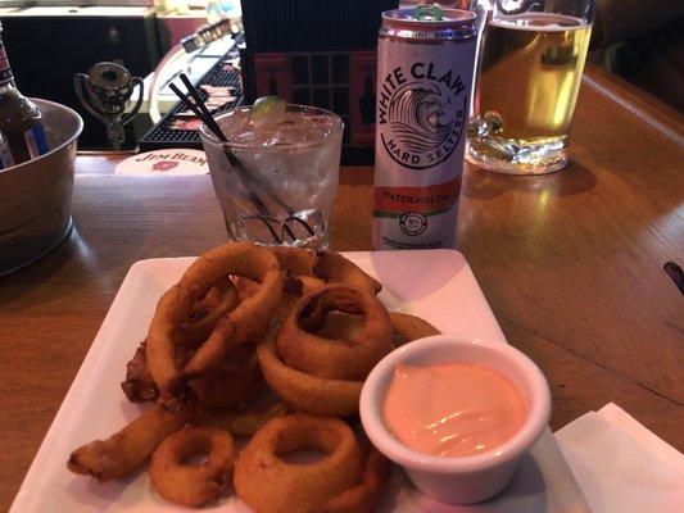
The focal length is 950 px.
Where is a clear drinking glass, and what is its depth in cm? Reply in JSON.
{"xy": [276, 175], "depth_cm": 56.8}
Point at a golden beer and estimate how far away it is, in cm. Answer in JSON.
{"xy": [529, 90], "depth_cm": 67.9}
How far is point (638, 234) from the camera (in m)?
0.621
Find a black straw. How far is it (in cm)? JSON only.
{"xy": [239, 166], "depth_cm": 56.2}
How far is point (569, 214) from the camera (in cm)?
65.1
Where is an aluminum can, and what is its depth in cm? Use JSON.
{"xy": [420, 127], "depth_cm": 52.9}
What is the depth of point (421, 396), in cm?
42.1
